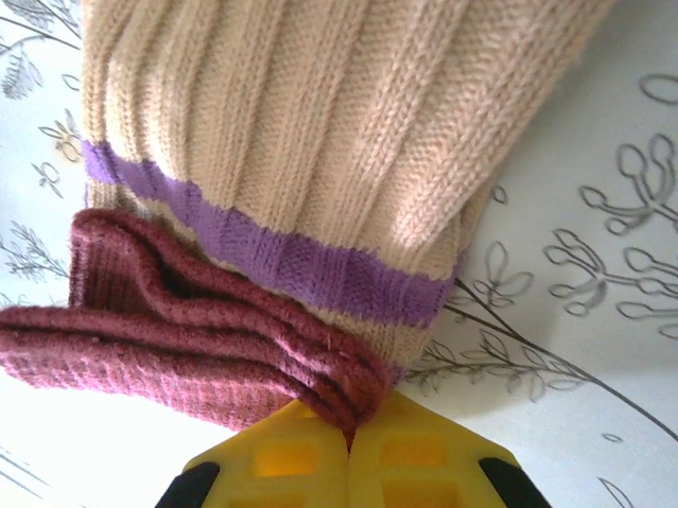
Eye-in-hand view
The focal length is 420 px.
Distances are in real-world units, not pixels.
Report the point-to-point distance between pixel (183, 209) and pixel (474, 307). Roughly 2.2 inches
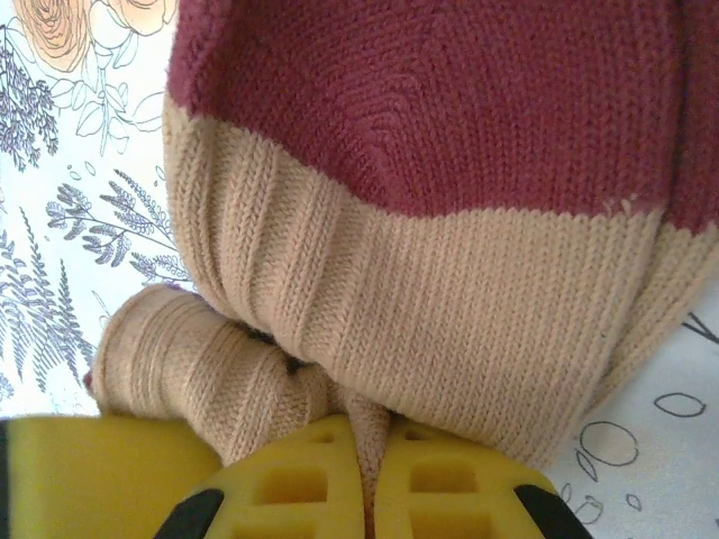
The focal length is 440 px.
Report the point-to-point distance between pixel (636, 467) and pixel (229, 168). Roughly 3.4 inches
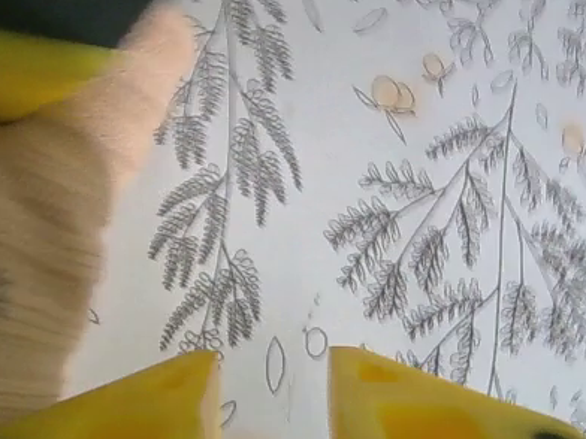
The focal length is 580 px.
Report the point-to-point distance between pixel (223, 290) and pixel (428, 371). Roughly 2.2 inches
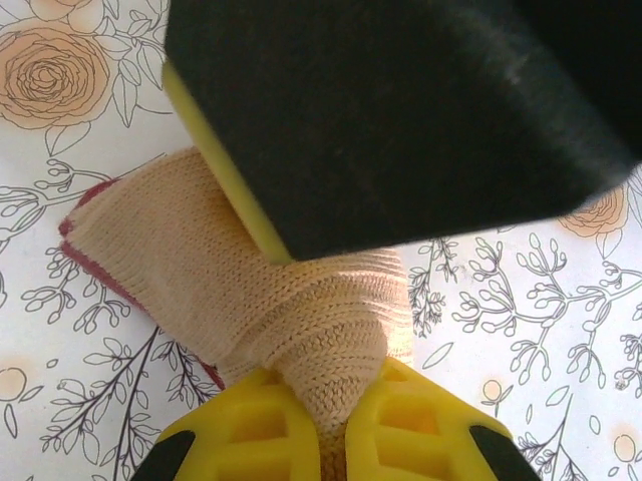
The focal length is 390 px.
Report the point-to-point distance between pixel (532, 447) and pixel (335, 356). Roughly 4.2 inches
